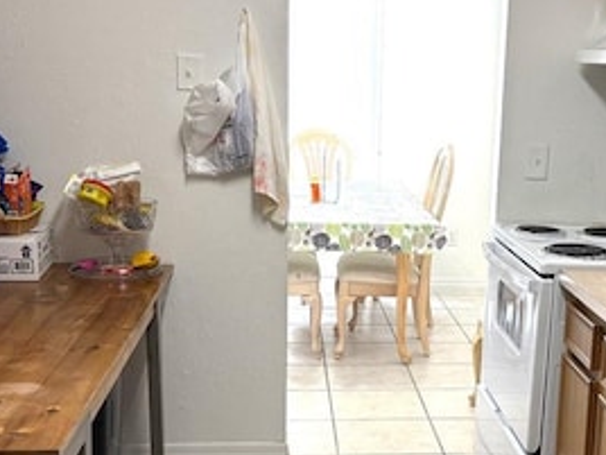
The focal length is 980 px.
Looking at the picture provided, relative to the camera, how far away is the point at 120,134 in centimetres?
325

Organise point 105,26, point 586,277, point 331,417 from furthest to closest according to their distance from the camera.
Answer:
1. point 331,417
2. point 105,26
3. point 586,277

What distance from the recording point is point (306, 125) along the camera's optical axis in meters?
6.39

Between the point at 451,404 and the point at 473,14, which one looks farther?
the point at 473,14

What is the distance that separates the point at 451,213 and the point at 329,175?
83 centimetres

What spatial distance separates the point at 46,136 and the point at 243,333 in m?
0.90

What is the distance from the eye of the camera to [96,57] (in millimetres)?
3224

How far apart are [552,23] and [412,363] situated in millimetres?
2061

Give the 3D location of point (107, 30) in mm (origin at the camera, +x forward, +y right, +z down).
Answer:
(3215, -604, -611)

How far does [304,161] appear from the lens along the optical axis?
608 centimetres

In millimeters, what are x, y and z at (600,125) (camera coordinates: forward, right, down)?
(3206, 991, -340)

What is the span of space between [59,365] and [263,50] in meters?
1.37

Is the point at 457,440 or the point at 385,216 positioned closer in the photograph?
the point at 457,440

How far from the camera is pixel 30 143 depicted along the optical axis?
327 centimetres

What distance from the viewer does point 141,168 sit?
10.7 feet

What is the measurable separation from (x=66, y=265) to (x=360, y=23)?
3488 mm

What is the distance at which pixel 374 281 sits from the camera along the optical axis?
4664 mm

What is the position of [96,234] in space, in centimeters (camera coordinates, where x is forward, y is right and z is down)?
(323, -65, 3)

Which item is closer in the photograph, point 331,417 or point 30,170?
point 30,170

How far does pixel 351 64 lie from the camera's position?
249 inches

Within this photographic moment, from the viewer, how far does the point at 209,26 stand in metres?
3.20

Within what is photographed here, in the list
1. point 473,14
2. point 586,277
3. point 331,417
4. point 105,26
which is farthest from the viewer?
point 473,14

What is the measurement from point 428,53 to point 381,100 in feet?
1.36
